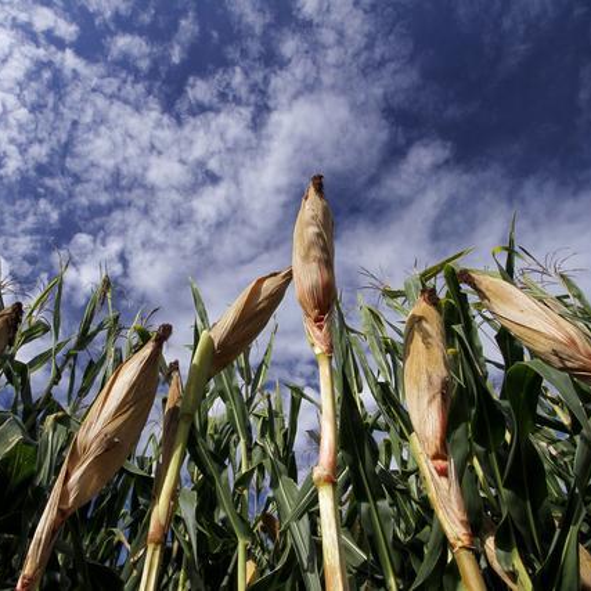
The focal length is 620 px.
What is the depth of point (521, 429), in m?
0.86
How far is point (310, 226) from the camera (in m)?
0.80
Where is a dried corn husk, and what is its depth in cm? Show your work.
Position in the image: (428, 378)
Edges: (422, 292), (439, 474)
Apparent span = √((439 − 422)² + (474 − 292)²) = 183 px
Real span ≈ 22.0 cm
Distance from the camera = focal length × real span ÷ apparent span = 620 × 22.0 ÷ 183 = 74.5 cm
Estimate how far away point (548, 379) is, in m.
0.81
